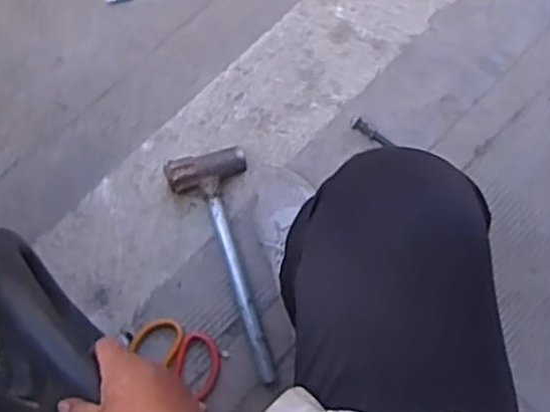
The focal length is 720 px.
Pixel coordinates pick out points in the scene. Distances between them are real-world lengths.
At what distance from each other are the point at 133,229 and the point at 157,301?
0.10m

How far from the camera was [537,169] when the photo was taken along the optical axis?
3.055 feet

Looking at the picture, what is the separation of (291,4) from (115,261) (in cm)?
41.6

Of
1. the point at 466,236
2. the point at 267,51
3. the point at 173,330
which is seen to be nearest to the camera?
the point at 466,236

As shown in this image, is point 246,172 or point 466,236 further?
point 246,172

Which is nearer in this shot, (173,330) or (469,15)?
(173,330)

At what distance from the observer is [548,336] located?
88.5 centimetres

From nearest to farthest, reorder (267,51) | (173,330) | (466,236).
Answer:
(466,236) < (173,330) < (267,51)

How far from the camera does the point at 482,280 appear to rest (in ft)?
1.48

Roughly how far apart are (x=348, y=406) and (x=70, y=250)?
530 mm

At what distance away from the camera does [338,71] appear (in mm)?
966

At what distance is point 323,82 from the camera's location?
0.96 metres

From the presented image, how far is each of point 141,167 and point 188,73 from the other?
14.1 cm

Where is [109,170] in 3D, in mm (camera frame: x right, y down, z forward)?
(-211, -45, 927)

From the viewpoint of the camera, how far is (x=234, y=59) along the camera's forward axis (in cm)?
96.8

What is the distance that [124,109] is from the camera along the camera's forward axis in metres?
0.94

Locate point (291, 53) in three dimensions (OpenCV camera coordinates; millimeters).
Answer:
(22, -204, 969)

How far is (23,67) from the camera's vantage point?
3.135 feet

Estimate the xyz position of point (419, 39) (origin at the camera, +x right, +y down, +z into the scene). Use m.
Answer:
(0.198, -0.227, 0.980)

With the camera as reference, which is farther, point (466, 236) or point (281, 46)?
point (281, 46)

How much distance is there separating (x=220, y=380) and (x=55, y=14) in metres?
0.53

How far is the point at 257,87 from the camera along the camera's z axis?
95.8cm

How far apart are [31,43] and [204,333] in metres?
0.45
